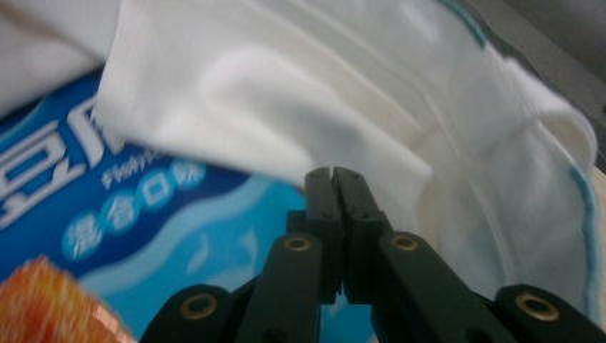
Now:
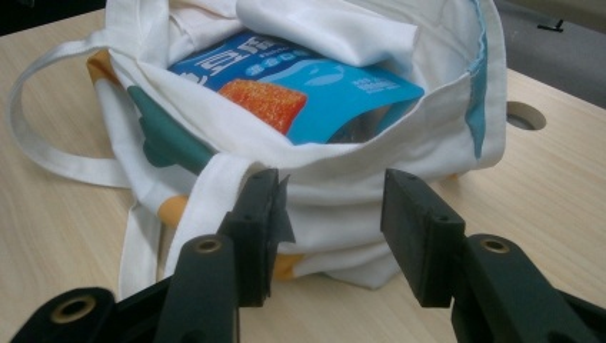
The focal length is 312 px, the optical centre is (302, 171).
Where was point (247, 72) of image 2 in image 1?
[67, 241]
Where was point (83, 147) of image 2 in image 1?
out of view
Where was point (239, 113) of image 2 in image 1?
out of view
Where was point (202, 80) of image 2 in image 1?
out of view
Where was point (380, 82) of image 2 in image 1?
hidden
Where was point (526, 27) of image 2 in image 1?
out of view
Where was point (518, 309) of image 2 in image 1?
on the gripper
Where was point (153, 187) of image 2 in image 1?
out of view
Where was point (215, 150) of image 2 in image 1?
out of view
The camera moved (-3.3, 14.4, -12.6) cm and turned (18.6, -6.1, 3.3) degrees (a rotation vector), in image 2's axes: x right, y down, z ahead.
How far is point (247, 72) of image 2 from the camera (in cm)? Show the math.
Match in image 1: (67, 241)
Lens distortion: small
Corrected for the turn = (67, 241) rotated by (-18.6, 6.1, -3.3) degrees = (95, 364)
Parallax in y = 364 - 72 = 292 px
Pixels from centre = 364 - 171 = 193 px
Depth = (focal length · move down - pixels from centre · move ahead) / parallax = (312 · 14.4 - 193 · (-12.6)) / 292 = (4492.8 - (-2431.8)) / 292 = 6924.6 / 292 = 23.7 cm
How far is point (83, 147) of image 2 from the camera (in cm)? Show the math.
Match in image 1: out of view, so can't triangulate
Depth ≈ 29.2 cm
